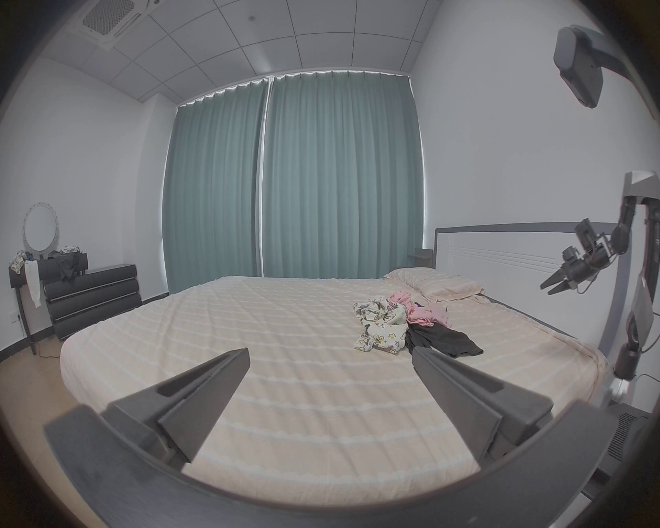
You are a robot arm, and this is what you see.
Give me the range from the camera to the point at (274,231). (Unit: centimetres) 187.0cm from the camera.
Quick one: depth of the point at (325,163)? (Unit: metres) The camera is 1.745m from the point at (325,163).
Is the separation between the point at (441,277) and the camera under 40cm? No
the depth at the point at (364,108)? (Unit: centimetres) About 162.4cm.
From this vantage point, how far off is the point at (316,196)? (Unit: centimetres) The depth is 180.1cm.
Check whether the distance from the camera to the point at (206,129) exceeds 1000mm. Yes
